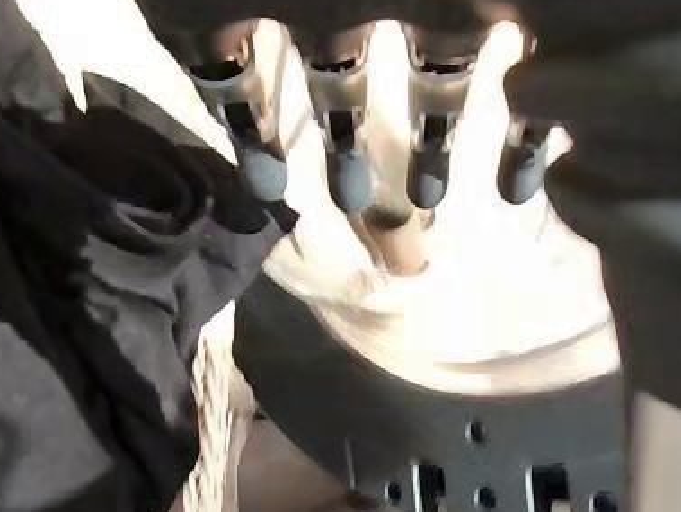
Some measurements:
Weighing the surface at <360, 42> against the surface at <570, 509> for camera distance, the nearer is the surface at <360, 42>.
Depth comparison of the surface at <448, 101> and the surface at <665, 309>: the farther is the surface at <448, 101>.
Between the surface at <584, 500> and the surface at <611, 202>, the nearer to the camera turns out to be the surface at <611, 202>.
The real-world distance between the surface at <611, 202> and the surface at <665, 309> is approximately 14 mm.
